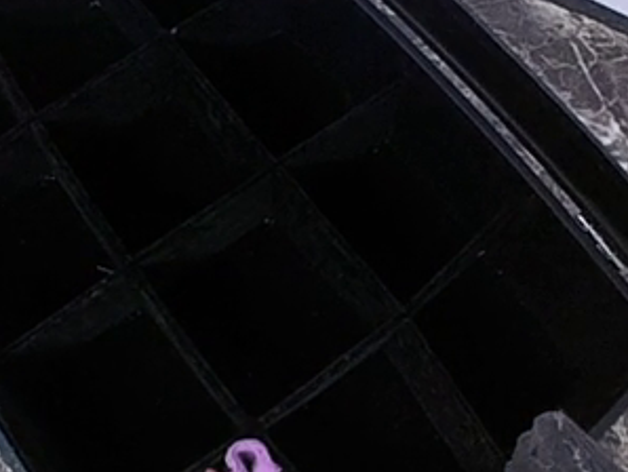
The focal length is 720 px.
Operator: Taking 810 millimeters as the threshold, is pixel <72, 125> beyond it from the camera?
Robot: no
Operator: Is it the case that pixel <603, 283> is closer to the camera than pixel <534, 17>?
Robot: yes
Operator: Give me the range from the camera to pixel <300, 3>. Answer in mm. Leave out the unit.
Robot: 361
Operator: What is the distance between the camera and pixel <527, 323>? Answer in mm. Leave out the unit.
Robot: 352
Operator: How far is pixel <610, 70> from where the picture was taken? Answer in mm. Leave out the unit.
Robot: 418
